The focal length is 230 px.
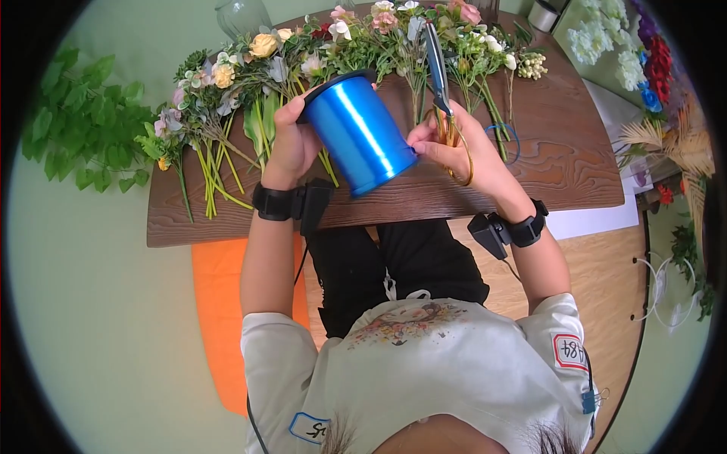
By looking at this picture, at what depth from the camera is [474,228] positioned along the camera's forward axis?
258 millimetres

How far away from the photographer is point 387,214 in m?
0.340

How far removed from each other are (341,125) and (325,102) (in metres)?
0.026

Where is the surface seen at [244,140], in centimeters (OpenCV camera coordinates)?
(-24.3, -18.3, 39.7)

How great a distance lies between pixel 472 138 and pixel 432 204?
147 millimetres

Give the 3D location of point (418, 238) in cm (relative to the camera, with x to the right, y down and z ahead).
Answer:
(11.3, 1.4, 50.0)

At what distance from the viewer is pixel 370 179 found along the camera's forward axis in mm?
200

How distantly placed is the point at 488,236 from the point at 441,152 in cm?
11.8

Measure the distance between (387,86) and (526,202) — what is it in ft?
0.994

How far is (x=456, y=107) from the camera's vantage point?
0.196 metres

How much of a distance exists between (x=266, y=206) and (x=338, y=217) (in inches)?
4.99

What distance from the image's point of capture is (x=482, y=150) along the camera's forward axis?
19.2cm

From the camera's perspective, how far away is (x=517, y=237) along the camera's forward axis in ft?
0.748

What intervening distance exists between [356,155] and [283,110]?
0.244 feet

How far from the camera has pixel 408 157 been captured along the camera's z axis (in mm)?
202

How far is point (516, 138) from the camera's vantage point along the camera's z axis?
317 millimetres

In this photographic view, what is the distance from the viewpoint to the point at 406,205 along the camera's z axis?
13.24 inches

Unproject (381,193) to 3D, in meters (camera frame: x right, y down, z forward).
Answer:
(0.023, -0.057, 0.342)
